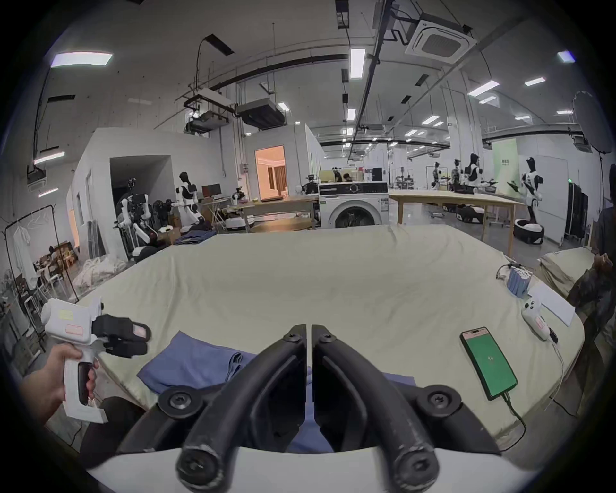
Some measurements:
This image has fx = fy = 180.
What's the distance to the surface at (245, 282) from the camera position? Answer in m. 0.568m or so.
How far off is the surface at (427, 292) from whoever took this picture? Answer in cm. I'd estimate 41.4cm.
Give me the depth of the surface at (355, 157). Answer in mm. The depth is 6916mm.
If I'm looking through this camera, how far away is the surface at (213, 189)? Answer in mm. It's roughly 5024mm from the lens.
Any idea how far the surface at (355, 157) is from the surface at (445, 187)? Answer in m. I'd say 3.774m.
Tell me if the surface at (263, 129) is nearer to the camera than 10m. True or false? True.
